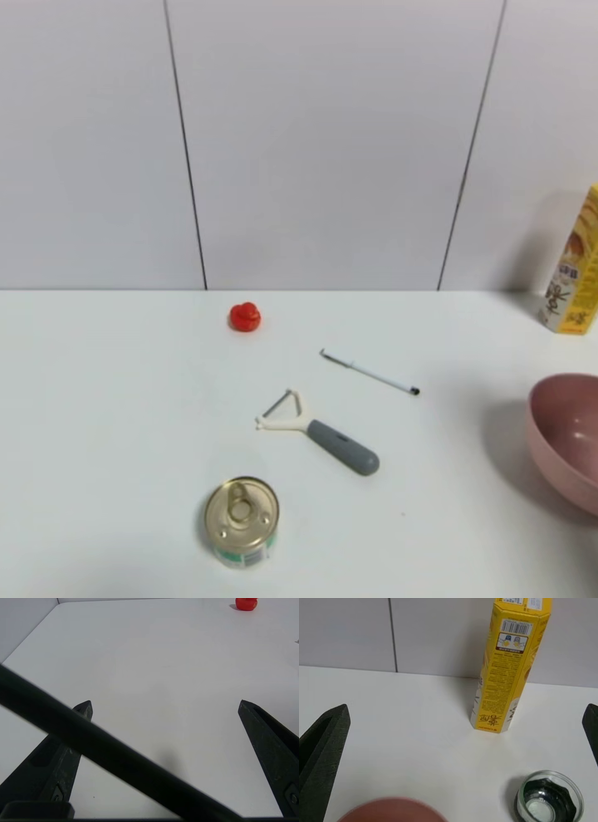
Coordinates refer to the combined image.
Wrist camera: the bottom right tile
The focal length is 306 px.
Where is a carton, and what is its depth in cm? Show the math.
Position in the image: (511, 659)
Edge pixels: (484, 652), (533, 663)
Apparent size = √((533 − 484)² + (663 − 652)²) = 50 px
Physical size ≈ 5.9 cm
Depth = focal length × physical size ÷ apparent size = 306 × 5.9 ÷ 50 = 36.1 cm
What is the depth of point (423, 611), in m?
0.443
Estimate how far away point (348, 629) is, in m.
0.481
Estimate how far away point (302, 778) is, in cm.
8.1
